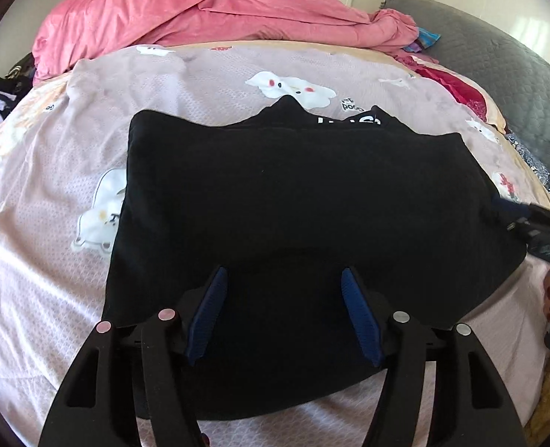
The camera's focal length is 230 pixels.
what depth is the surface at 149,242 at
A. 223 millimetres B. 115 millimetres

B

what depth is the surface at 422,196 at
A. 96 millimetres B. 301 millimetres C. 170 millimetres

C

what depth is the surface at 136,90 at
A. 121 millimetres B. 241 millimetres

B

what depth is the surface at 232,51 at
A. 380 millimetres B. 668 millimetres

A

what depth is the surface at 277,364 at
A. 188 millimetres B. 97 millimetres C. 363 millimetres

B

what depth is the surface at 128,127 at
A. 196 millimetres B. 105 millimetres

A

